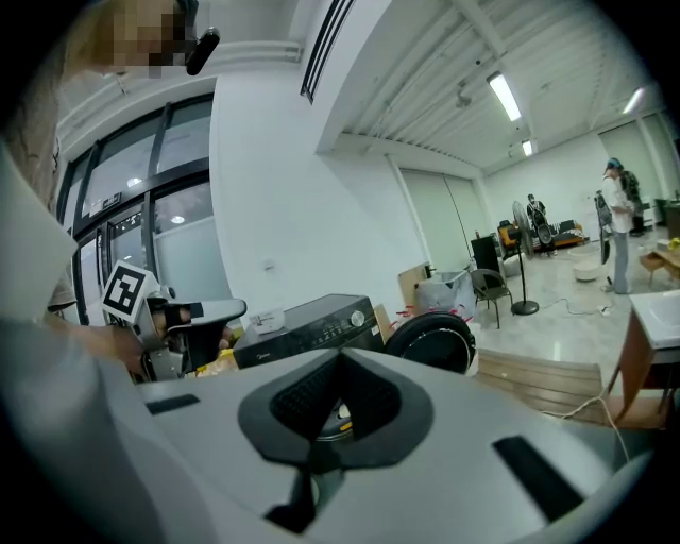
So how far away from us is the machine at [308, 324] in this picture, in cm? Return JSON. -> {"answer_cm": 56}
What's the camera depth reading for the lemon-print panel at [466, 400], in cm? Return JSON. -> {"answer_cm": null}
